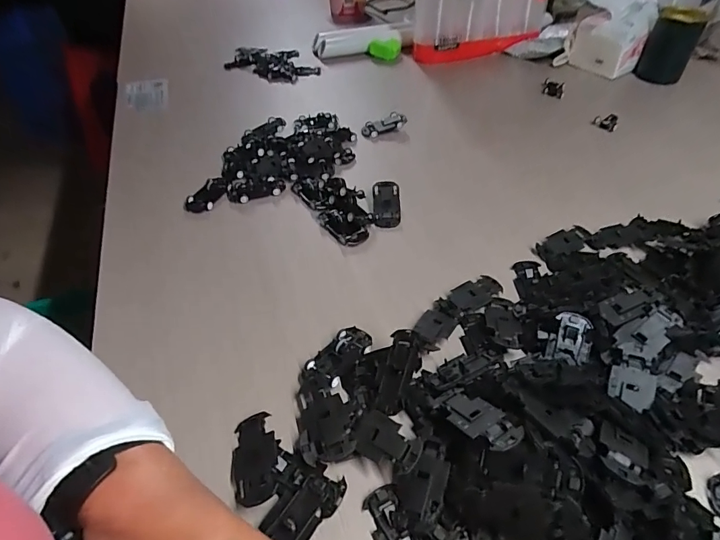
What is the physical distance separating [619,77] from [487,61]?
0.22 m

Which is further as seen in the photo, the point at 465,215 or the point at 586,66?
the point at 586,66

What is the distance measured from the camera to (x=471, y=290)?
40.4cm

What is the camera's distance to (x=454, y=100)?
648 millimetres

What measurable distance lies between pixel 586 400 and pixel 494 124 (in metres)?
0.46

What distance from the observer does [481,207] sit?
1.991 ft

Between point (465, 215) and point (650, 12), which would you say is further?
point (650, 12)

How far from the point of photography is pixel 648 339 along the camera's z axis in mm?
334

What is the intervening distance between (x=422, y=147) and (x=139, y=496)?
1.647 feet

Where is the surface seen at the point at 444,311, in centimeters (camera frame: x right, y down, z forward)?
(7.3, 3.6, 38.9)

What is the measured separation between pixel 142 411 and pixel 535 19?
91.7 centimetres

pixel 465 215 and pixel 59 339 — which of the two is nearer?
pixel 59 339

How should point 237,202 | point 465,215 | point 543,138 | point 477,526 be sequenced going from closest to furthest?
1. point 477,526
2. point 237,202
3. point 465,215
4. point 543,138

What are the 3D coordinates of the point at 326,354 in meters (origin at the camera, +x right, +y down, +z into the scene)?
(-0.027, 0.067, 0.358)

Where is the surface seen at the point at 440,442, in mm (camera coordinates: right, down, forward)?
(53, 115, 300)

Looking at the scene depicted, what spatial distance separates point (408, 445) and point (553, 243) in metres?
0.27

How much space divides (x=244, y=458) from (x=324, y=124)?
44.9 cm

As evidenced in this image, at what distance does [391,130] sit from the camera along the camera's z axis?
605 millimetres

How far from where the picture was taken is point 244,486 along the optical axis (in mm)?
289

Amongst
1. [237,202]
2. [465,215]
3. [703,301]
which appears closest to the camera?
[703,301]

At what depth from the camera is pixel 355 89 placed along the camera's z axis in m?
0.76

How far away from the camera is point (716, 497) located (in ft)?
0.95

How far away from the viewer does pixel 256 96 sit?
77.4cm
